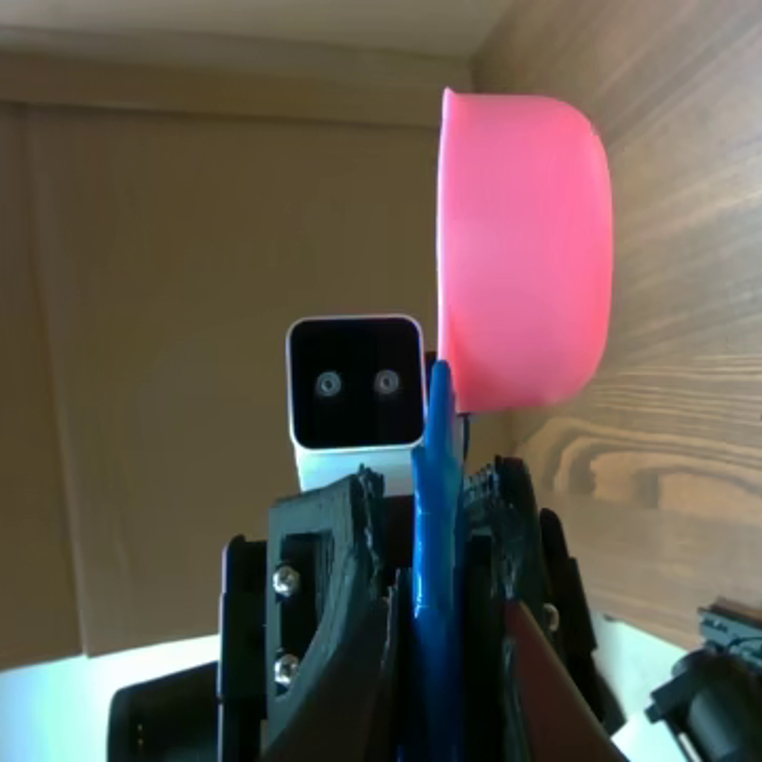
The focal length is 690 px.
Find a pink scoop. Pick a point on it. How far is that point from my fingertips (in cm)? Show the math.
Where the fingertips would meet: pixel (446, 631), depth ≈ 9.5 cm
Pink scoop: pixel (523, 183), depth ≈ 12.7 cm
Forward = object depth - fingertip depth = 12.7 - 9.5 = 3.2 cm
Right of the fingertips ≈ 1.4 cm
Down from the fingertips ≈ -7.1 cm
Distance = √(forward² + right² + down²) = √(3.2² + 1.4² + (-7.1)²) = 7.9 cm
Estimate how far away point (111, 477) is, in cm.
86.4
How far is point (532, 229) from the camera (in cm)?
12.6
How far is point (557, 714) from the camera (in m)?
0.06
